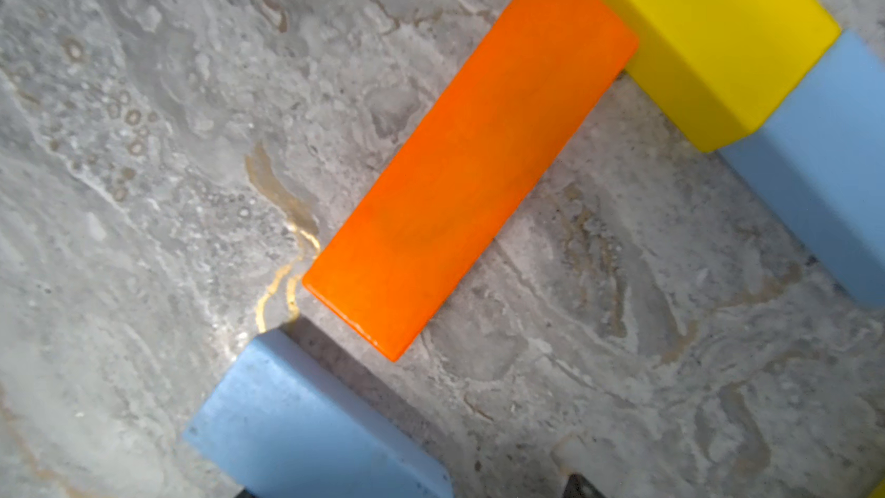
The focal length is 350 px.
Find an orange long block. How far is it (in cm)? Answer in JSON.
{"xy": [555, 50], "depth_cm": 8.1}
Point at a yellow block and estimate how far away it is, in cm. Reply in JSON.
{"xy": [730, 46], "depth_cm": 8.0}
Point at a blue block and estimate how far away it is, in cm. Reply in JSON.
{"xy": [296, 438], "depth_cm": 8.3}
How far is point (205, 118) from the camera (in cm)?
9.0
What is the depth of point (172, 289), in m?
0.093
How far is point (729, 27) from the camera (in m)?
0.080
